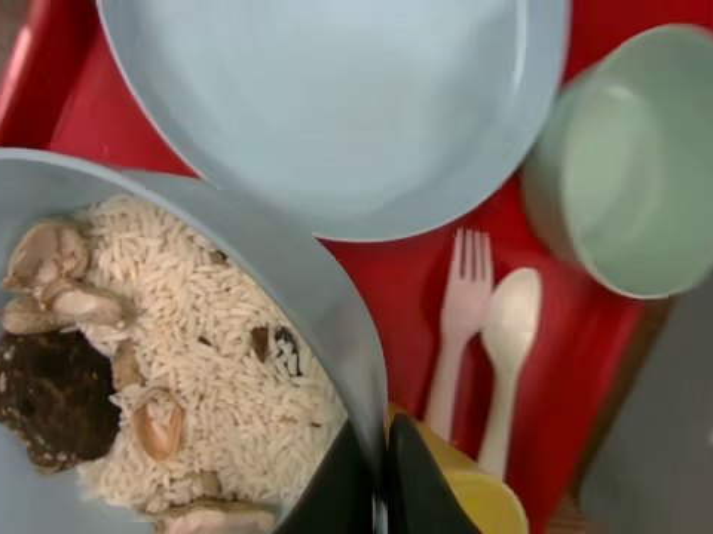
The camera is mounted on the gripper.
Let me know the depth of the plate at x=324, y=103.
about 203 millimetres
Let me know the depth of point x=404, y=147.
about 216 millimetres
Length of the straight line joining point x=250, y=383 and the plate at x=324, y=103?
about 122 millimetres
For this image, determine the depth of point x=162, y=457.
about 133 millimetres
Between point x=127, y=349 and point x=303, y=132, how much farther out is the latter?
about 70 millimetres
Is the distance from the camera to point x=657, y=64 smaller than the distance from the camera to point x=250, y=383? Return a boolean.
false
